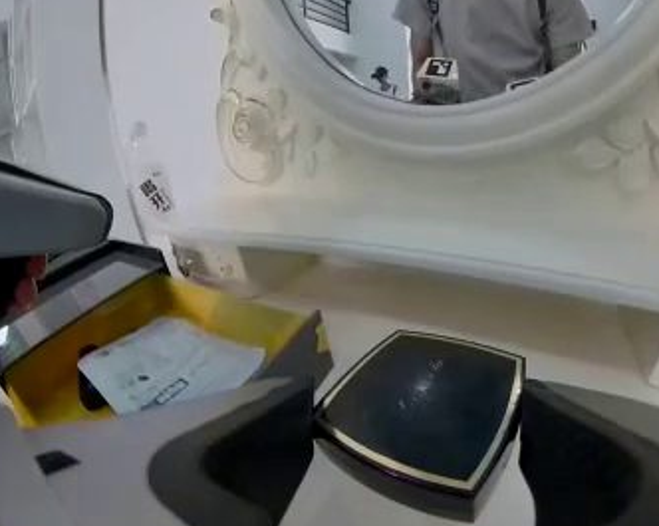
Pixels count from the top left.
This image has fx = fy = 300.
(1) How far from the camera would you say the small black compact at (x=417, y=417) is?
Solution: 101 millimeters
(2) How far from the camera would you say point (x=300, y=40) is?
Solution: 299 millimeters
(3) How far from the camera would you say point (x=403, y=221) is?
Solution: 255 millimeters
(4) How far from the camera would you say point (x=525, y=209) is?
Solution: 226 millimeters
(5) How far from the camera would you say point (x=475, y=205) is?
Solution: 254 millimeters
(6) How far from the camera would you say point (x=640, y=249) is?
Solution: 138 millimeters
